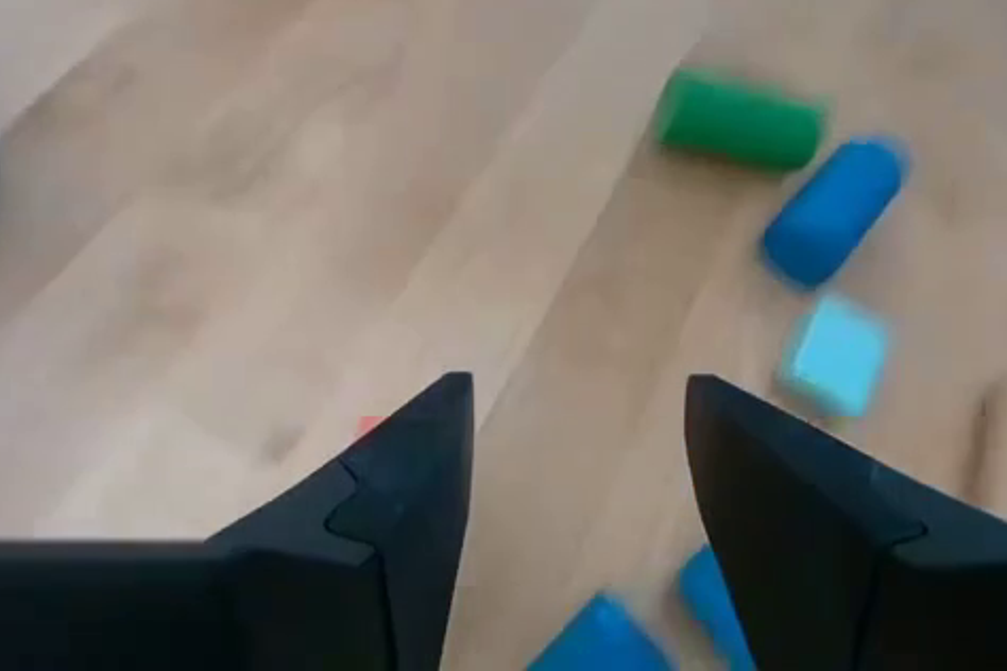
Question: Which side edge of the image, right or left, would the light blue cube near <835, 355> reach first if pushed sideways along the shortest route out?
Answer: Right

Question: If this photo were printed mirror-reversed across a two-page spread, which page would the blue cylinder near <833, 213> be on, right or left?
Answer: Left

